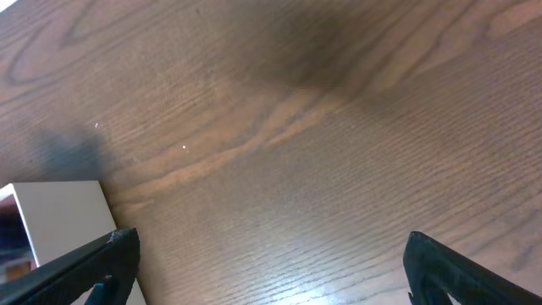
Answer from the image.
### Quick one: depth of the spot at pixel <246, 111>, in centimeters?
~28.6 cm.

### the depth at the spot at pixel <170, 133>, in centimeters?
~30.6 cm.

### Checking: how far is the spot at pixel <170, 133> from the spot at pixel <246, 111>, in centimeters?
~9.2 cm.

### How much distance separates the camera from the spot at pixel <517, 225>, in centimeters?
~22.2 cm.

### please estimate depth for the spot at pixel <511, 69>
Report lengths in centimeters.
~23.1 cm.

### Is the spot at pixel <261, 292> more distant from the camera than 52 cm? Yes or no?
No.

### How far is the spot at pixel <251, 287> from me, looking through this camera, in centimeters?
~27.2 cm.

